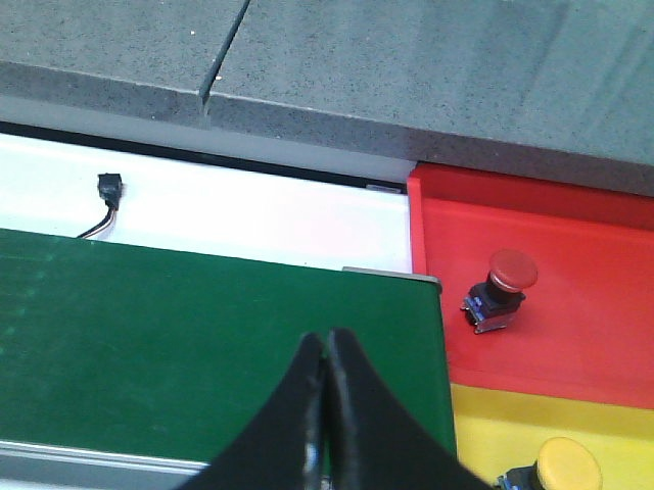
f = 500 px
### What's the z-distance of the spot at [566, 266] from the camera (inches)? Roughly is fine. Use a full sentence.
Relative to the camera, the spot at [566, 266] sits at a depth of 20 inches.

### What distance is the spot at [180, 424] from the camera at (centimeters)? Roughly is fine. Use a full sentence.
In this image, the depth of the spot at [180, 424] is roughly 30 centimeters.

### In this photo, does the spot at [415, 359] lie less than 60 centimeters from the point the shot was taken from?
yes

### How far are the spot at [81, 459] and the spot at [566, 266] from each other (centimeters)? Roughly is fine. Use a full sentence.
distance from the spot at [81, 459] to the spot at [566, 266] is roughly 45 centimeters

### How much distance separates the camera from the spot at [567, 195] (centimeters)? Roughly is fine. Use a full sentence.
From the lens, the spot at [567, 195] is about 53 centimeters away.

